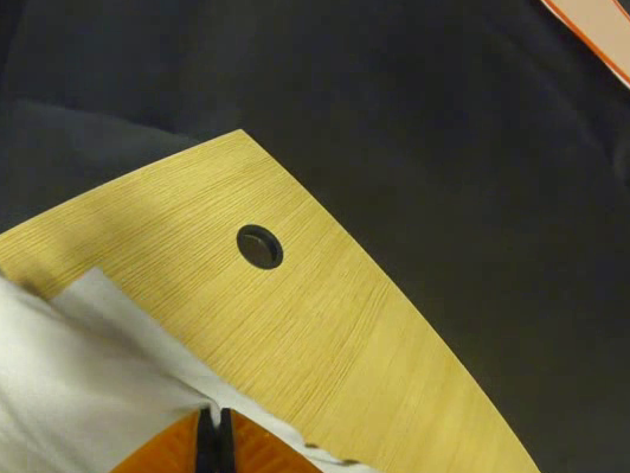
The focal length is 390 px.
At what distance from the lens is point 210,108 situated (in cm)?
54.2

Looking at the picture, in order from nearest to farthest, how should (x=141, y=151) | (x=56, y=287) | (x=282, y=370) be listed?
(x=56, y=287) < (x=282, y=370) < (x=141, y=151)

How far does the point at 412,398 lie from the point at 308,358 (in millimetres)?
186

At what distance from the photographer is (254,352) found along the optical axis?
0.356 metres

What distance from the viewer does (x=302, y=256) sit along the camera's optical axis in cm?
47.6

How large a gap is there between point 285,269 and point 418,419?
11.63 inches

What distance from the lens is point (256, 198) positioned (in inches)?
19.10

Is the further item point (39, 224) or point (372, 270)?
point (372, 270)

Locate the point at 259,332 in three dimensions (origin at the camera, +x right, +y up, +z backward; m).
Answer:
(-0.054, -0.112, -0.375)

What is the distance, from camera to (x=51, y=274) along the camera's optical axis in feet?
0.857

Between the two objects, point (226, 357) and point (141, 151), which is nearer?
point (226, 357)

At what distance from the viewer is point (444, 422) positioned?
1.560ft

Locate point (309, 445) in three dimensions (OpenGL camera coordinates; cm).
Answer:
(0.8, -23.3, -32.7)

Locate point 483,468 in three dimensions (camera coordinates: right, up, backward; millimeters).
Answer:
(319, -416, -477)

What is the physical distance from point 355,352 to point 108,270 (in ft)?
0.993

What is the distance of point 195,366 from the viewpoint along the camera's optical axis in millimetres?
303

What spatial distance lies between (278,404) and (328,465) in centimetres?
9.4

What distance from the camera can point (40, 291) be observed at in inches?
9.70

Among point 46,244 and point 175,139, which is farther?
point 175,139

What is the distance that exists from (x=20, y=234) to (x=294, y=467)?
31.3 cm

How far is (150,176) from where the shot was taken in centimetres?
39.7

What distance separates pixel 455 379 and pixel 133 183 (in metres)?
0.554

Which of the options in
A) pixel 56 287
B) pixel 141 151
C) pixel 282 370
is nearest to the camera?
pixel 56 287
